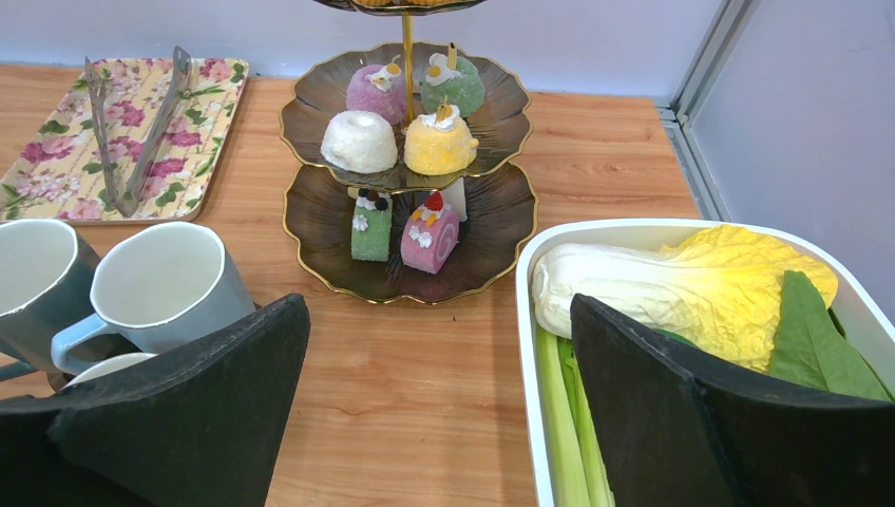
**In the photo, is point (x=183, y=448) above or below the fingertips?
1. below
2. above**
1.

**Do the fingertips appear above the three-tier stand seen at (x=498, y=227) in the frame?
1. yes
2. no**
2.

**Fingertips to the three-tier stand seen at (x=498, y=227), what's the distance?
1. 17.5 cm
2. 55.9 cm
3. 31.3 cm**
3.

